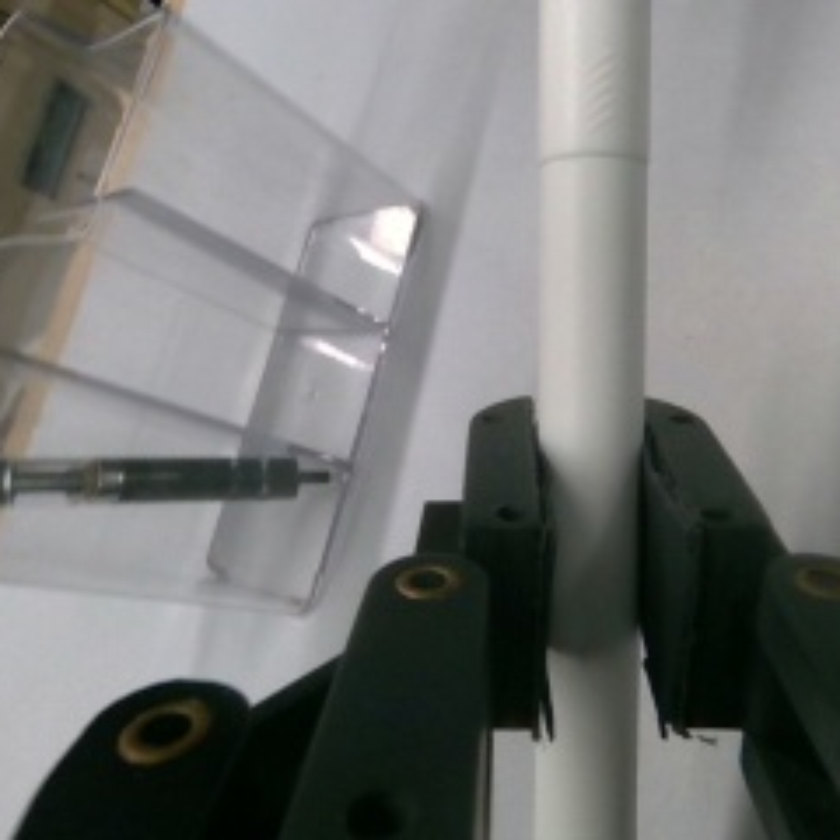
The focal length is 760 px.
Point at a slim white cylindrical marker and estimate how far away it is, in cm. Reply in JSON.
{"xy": [596, 684], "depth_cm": 8.0}
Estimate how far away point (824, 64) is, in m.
0.162
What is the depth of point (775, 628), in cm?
6.5
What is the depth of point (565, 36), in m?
0.072
